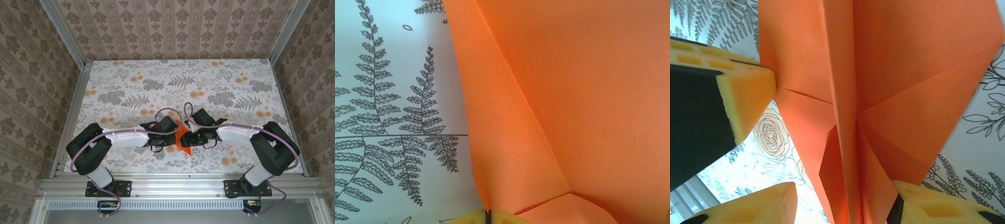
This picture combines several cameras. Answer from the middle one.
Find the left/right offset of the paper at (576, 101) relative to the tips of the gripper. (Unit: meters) right: 0.037 meters
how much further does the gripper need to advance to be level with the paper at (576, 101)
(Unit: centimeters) about 2.5 centimeters
